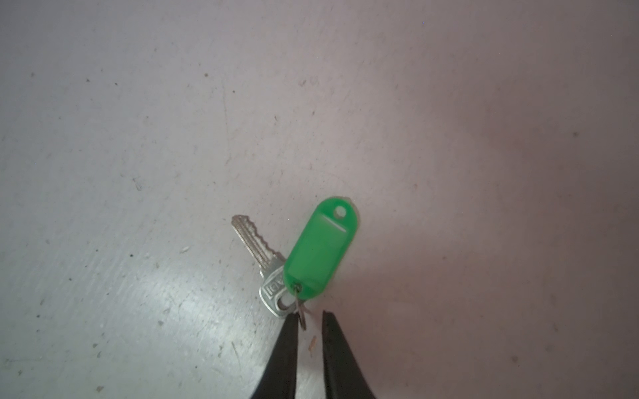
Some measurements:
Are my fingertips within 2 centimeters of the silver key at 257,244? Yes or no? No
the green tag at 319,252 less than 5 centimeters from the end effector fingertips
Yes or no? Yes
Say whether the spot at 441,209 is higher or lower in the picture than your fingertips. Higher
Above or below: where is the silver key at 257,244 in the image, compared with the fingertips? Above
